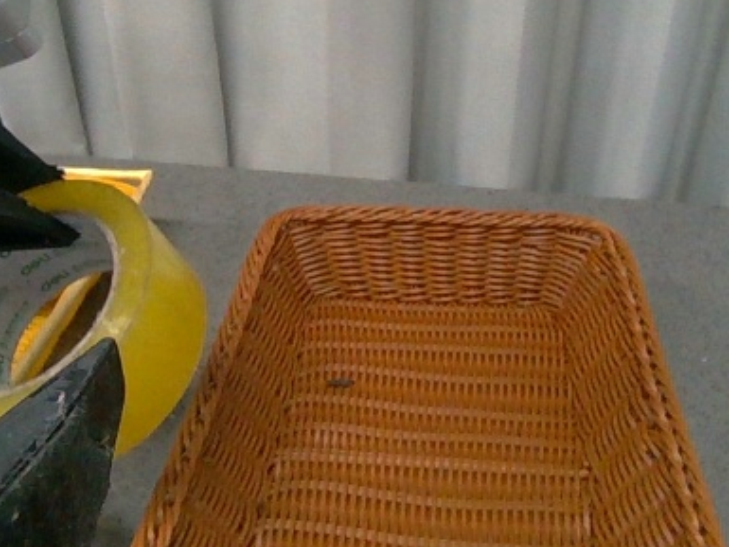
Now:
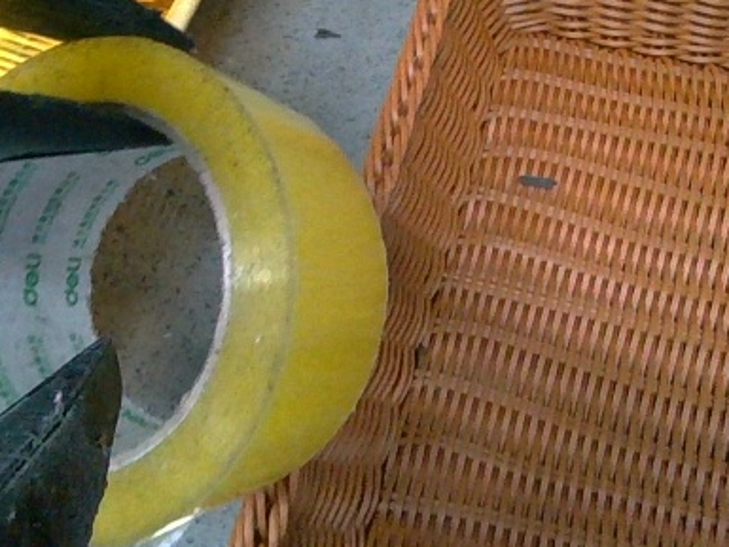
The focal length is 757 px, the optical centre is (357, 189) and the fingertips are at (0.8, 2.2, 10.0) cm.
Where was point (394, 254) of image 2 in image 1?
[234, 421]
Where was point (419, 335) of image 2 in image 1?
[259, 495]
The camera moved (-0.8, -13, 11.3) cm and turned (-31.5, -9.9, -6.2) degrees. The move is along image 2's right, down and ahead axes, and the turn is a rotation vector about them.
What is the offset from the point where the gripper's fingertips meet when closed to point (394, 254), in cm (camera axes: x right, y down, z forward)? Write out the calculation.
Same point in image 1: (234, 421)
Lens distortion: small
Corrected for the turn = (234, 421) rotated by (31.5, 9.9, 6.2) degrees = (369, -14)
Shift in y = -14 − 254 = -268 px
Pixels from centre = -14 − 189 = -203 px
Depth = (focal length × move down − pixels from centre × move ahead) ÷ shift = (757 × (-13) − (-203) × 11.3) ÷ (-268) = (-9841 − (-2293.9)) ÷ (-268) = -7547.1 ÷ (-268) = 28.2 cm
Right of the camera = (x − centre x) × depth ÷ focal length = (394 − 357) × 28.2 ÷ 757 = 1.4 cm
Down from the camera = (y − centre y) × depth ÷ focal length = (254 − 189) × 28.2 ÷ 757 = 2.4 cm
From the fingertips = (right, down, depth) − fingertips = (1.4, 2.4, 28.2) − (0.8, 2.2, 10.0) = (0.6, 0.2, 18.2) cm
Would the fingertips close on that exact spot? no
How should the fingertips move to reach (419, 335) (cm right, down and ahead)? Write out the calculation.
Same point in image 1: (259, 495)
Lens distortion: small
Corrected for the turn = (259, 495) rotated by (31.5, 9.9, 6.2) degrees = (387, 57)
Shift in y = 57 − 335 = -278 px
Pixels from centre = 57 − 189 = -132 px
Depth = (focal length × move down − pixels from centre × move ahead) ÷ shift = (757 × (-13) − (-132) × 11.3) ÷ (-278) = (-9841 − (-1491.6)) ÷ (-278) = -8349.4 ÷ (-278) = 30.0 cm
Right of the camera = (x − centre x) × depth ÷ focal length = (419 − 357) × 30.0 ÷ 757 = 2.5 cm
Down from the camera = (y − centre y) × depth ÷ focal length = (335 − 189) × 30.0 ÷ 757 = 5.8 cm
From the fingertips = (right, down, depth) − fingertips = (2.5, 5.8, 30.0) − (0.8, 2.2, 10.0) = (1.7, 3.6, 20.0) cm
Would the fingertips close on that exact spot? no
